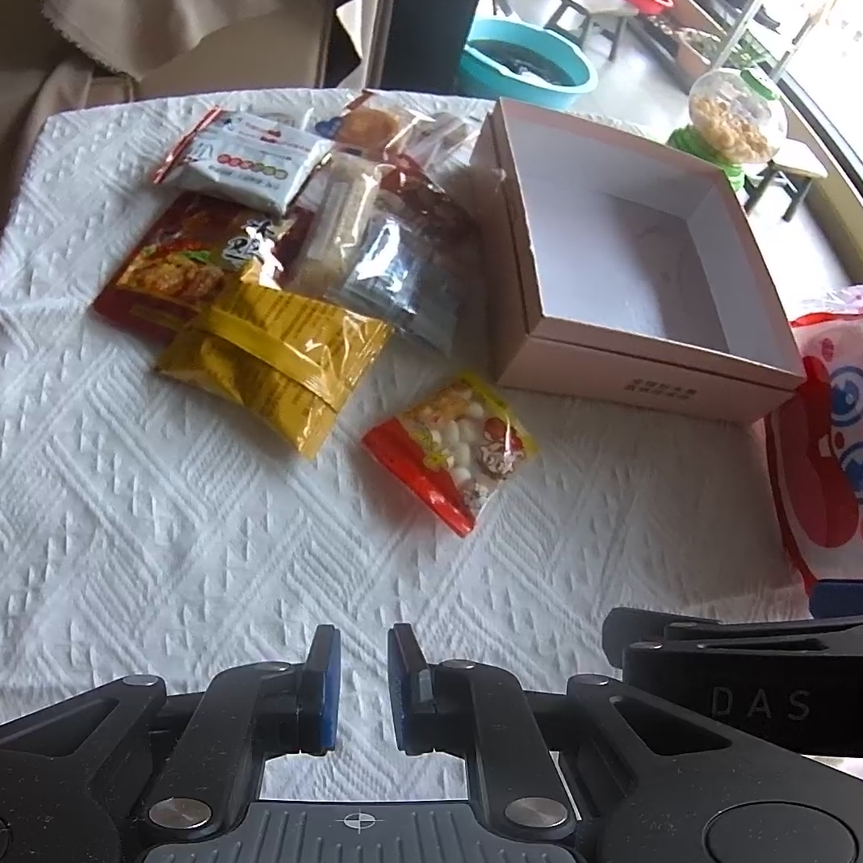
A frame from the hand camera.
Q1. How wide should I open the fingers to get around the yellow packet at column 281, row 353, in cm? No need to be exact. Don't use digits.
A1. Nine centimetres.

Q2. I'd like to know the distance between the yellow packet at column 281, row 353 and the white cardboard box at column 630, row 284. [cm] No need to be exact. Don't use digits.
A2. Twenty-six centimetres.

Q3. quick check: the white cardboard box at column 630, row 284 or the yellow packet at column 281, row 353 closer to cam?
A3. The yellow packet.

